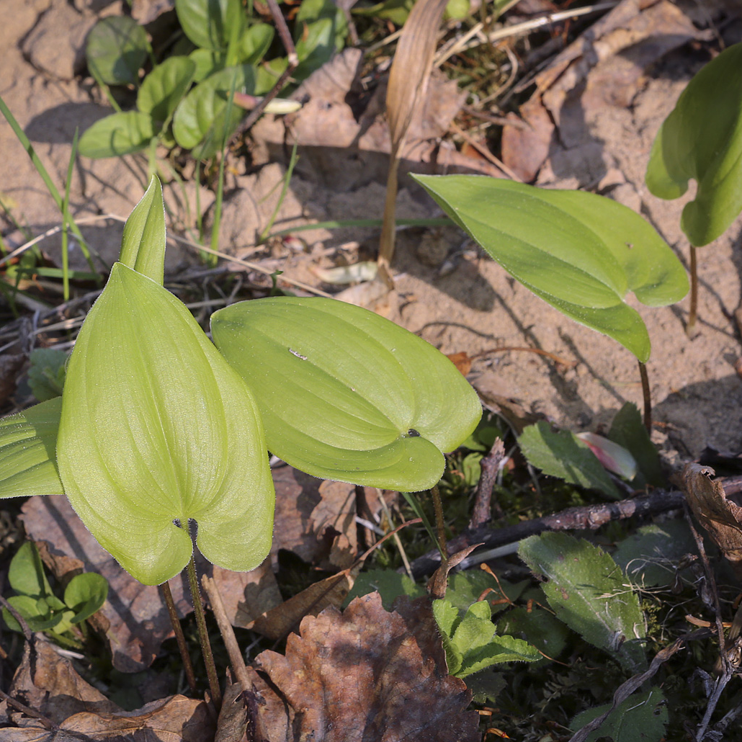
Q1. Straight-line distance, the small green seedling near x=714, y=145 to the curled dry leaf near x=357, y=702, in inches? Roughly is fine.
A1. 6 in.

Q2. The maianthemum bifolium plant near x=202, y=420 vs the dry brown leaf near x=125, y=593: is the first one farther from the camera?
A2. No.

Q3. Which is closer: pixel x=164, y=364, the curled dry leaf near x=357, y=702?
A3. Pixel x=164, y=364.

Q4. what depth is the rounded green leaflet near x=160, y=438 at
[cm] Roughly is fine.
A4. 15 cm.

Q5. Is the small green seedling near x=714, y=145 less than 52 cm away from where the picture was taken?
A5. Yes.

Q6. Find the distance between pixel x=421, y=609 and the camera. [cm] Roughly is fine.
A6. 19 cm.

